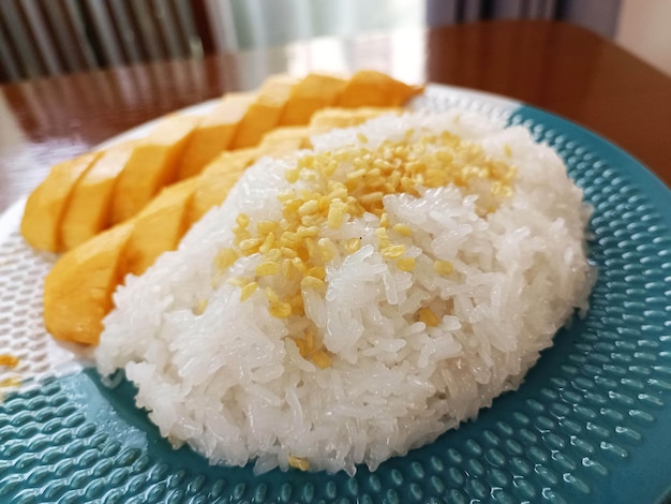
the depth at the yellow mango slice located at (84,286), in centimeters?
The yellow mango slice located at (84,286) sits about 21.8 cm away.
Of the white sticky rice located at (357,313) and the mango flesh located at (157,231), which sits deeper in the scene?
The farther one is the mango flesh.
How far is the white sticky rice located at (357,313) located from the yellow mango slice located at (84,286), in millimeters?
Best guess: 76 mm.
